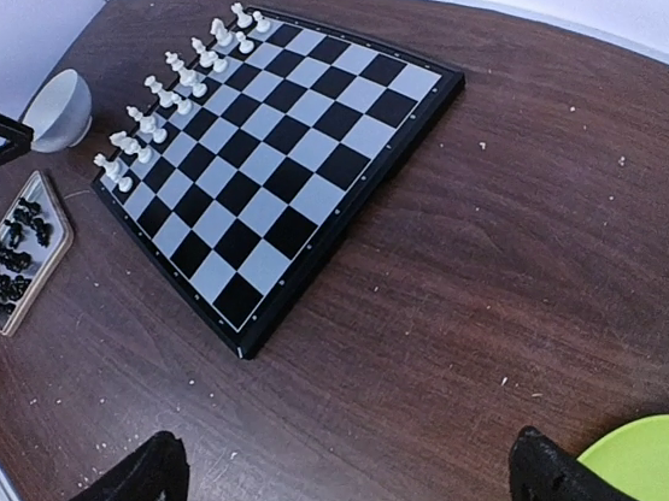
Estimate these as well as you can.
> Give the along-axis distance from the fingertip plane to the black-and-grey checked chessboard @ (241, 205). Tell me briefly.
9.4 in from the fingertips.
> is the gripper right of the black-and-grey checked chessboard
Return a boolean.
True
